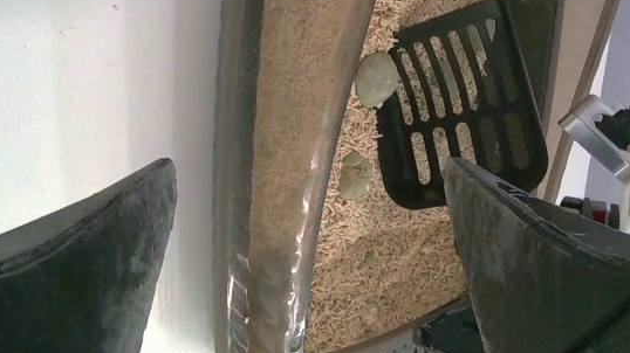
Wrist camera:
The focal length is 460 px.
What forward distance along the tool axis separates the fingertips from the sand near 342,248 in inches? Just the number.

1.8

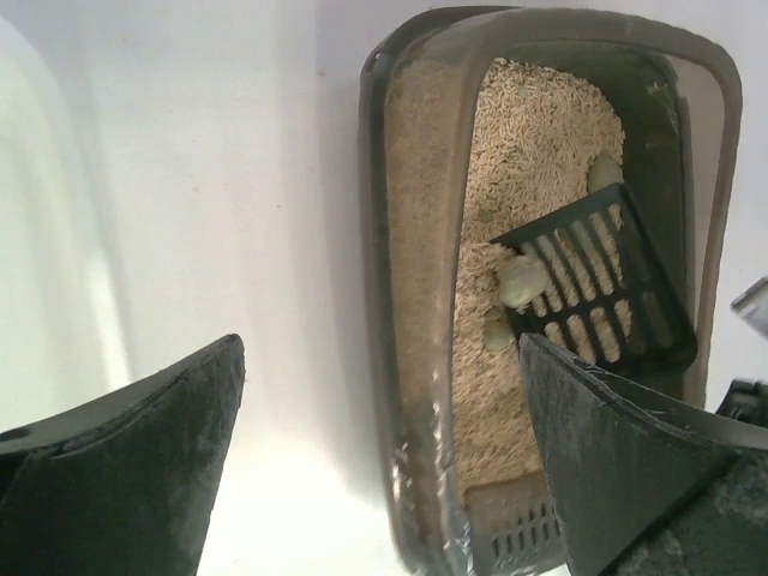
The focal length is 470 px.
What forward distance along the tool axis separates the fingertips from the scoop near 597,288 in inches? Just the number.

4.1

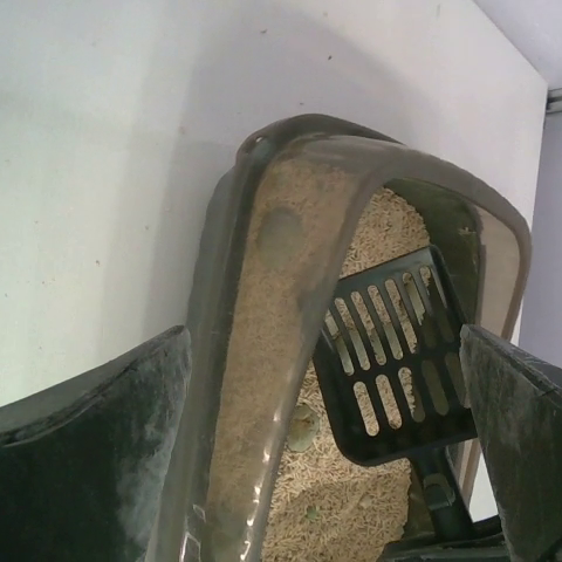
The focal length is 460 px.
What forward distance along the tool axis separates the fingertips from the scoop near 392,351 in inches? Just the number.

2.4

